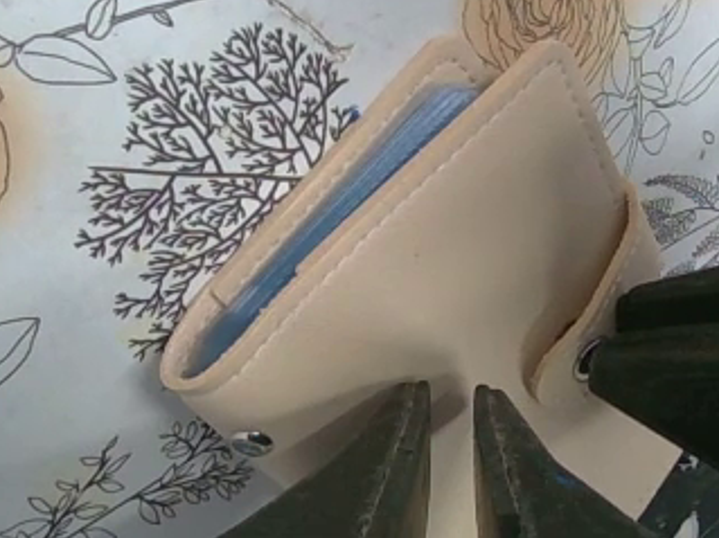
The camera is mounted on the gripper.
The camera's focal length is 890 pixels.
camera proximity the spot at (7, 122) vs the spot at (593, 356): The spot at (7, 122).
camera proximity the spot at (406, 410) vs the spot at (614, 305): The spot at (406, 410).
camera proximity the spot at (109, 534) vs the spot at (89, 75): The spot at (89, 75).
